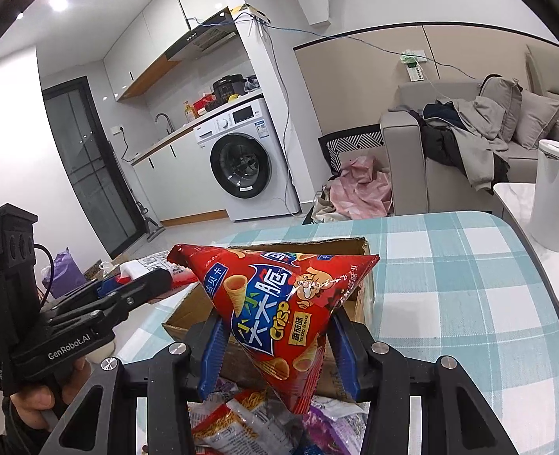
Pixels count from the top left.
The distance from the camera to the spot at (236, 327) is 9.7 cm.
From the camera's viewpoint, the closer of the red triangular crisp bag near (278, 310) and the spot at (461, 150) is the red triangular crisp bag near (278, 310).
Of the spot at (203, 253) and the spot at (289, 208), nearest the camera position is the spot at (203, 253).
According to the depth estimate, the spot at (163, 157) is 247.3 cm from the camera.
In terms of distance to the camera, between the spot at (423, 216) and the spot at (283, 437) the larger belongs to the spot at (423, 216).
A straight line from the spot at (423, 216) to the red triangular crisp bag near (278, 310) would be 54.9 cm long.
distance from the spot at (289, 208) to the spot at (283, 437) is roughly 216.0 cm
